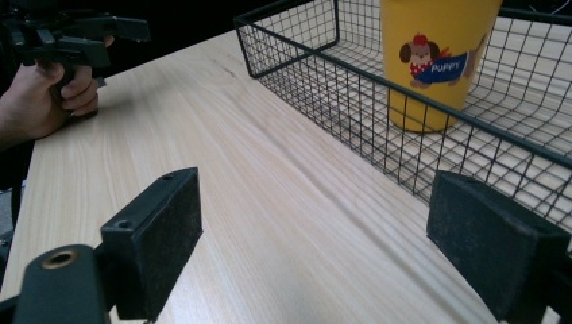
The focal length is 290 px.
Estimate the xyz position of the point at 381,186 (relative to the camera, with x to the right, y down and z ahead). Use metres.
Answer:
(0.069, 0.018, 0.213)

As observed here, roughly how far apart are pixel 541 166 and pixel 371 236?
13.0 centimetres

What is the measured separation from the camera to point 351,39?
422 mm

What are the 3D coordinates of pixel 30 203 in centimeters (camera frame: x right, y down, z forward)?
(-24.3, 3.9, 27.7)

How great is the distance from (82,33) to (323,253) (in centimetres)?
37.3

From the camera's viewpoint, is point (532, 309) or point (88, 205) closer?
point (532, 309)

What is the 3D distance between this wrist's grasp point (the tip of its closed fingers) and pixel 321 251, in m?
0.088

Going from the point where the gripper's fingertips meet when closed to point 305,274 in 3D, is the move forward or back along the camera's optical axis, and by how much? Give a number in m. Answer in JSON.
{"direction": "forward", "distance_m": 0.062}

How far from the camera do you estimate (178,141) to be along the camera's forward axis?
311 mm

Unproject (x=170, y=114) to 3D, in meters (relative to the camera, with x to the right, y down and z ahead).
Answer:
(-0.141, -0.058, 0.358)

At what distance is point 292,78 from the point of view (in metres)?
0.366

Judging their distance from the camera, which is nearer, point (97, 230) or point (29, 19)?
point (97, 230)

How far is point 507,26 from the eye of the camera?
367 millimetres

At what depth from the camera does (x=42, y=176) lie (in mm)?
307

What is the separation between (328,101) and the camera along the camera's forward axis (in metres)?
0.311

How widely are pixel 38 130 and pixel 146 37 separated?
0.176 metres

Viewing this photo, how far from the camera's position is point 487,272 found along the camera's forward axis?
67 millimetres

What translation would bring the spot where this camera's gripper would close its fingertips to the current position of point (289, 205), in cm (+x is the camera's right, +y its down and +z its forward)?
(-0.6, 2.6, 10.4)

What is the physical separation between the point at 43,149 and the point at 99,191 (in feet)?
0.485

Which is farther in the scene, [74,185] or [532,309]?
[74,185]

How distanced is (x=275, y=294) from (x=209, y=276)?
4.6 cm

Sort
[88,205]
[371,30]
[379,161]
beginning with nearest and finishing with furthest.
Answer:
1. [379,161]
2. [88,205]
3. [371,30]

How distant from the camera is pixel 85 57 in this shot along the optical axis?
28.4 cm

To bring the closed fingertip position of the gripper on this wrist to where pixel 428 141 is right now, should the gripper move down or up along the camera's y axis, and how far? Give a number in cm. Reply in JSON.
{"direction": "up", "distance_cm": 2.3}

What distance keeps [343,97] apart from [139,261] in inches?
11.01

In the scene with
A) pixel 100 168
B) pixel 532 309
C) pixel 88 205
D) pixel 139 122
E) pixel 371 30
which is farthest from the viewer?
pixel 371 30

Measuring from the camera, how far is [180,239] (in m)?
0.082
